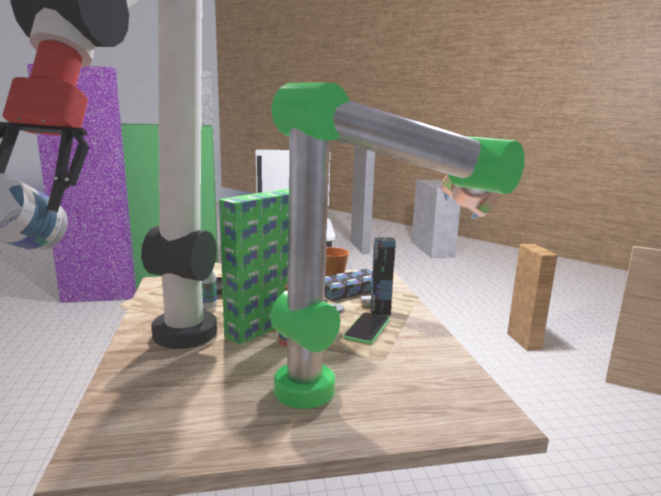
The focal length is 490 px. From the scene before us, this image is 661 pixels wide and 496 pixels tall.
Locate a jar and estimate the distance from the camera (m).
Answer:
(28, 217), 0.605 m

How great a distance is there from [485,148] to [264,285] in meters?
0.539

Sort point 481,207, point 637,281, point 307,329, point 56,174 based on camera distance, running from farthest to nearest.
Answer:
1. point 637,281
2. point 481,207
3. point 307,329
4. point 56,174

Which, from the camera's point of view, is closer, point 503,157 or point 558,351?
point 503,157

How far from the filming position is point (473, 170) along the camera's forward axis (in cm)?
75.7

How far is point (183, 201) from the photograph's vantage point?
96.4cm

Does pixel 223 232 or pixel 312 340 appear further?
pixel 223 232

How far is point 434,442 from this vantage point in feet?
2.474

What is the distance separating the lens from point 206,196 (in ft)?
9.450

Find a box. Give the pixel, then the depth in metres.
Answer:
(253,261), 1.016 metres

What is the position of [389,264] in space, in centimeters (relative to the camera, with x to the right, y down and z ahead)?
(13.9, 3.8, 116.4)

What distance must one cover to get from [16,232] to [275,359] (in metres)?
0.526

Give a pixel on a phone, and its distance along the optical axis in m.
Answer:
[366, 328], 1.108 m

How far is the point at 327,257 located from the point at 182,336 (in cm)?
49.7

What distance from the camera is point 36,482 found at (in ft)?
4.877

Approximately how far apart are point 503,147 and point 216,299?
30.74 inches

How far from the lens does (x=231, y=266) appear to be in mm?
996

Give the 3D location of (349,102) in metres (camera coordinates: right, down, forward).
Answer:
(0.027, -0.214, 0.728)

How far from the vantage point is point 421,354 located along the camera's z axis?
3.345ft

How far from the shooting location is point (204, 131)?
9.105 feet
